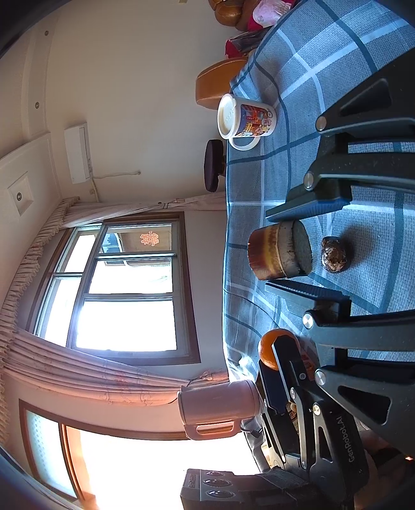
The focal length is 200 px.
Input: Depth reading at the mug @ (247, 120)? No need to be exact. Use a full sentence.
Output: From where the picture was taken, the mug @ (247, 120) is about 0.3 m away.
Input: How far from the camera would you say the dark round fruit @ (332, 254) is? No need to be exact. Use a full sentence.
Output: The range from the camera to the dark round fruit @ (332, 254) is 0.2 m.
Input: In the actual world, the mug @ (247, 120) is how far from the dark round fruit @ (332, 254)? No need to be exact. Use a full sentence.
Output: The Euclidean distance from the mug @ (247, 120) to the dark round fruit @ (332, 254) measures 0.3 m.
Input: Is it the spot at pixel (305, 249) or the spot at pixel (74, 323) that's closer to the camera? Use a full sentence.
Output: From the camera's viewpoint, the closer of the spot at pixel (305, 249) and the spot at pixel (74, 323) is the spot at pixel (305, 249).
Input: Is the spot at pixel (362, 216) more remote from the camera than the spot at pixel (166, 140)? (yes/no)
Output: No
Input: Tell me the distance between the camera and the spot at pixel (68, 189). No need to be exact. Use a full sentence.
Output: Along the camera's viewing axis, the spot at pixel (68, 189) is 2.1 m out.
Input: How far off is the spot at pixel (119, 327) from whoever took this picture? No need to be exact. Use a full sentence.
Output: Along the camera's viewing axis, the spot at pixel (119, 327) is 1.4 m out.
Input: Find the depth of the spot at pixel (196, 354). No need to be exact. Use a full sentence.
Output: Seen from the camera, the spot at pixel (196, 354) lies at a depth of 1.2 m.
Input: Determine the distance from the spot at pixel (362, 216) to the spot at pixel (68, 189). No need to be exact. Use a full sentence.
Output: A string stretched from the spot at pixel (362, 216) to the spot at pixel (68, 189) would measure 3.2 m.
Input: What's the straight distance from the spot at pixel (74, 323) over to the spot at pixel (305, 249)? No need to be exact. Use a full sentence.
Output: Measured in 3D, the distance from the spot at pixel (74, 323) to the spot at pixel (305, 249) is 1.8 m.
